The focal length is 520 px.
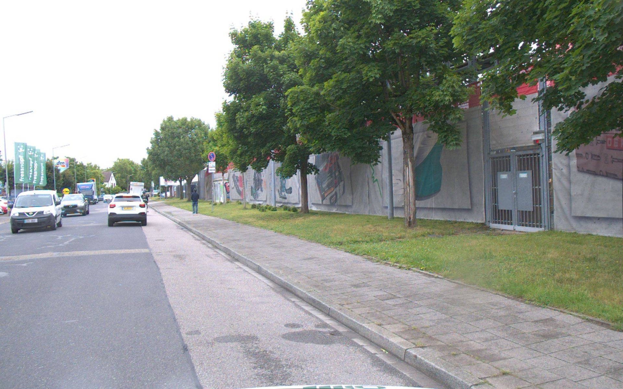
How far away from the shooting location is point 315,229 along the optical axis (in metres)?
17.0

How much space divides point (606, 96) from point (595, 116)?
2.94ft

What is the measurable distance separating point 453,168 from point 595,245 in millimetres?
7303

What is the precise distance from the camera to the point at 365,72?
549 inches

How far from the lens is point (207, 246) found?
53.1 ft

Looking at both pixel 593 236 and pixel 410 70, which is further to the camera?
pixel 410 70

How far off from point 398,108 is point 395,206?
658 cm

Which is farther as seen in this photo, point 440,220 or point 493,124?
point 440,220

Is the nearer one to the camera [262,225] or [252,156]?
[262,225]

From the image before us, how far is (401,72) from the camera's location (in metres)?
17.5

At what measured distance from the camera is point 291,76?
838 inches

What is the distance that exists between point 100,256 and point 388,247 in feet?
23.7

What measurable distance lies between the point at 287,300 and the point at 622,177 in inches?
310

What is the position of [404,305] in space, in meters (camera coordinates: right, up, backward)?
(1.13, -1.39, -6.70)

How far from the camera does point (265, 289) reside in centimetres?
885

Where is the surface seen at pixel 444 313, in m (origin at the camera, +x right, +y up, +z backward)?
(1.54, -1.39, -6.28)

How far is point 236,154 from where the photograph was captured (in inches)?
956

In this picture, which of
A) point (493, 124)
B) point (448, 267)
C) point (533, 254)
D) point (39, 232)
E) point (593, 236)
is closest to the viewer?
point (448, 267)

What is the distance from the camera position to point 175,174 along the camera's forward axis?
63580mm

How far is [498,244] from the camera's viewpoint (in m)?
10.9

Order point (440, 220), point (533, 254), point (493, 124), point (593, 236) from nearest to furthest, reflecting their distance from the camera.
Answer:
1. point (533, 254)
2. point (593, 236)
3. point (493, 124)
4. point (440, 220)

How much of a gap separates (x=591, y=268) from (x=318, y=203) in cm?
2176

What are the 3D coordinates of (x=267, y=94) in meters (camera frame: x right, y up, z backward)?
(-2.06, 3.88, -22.05)
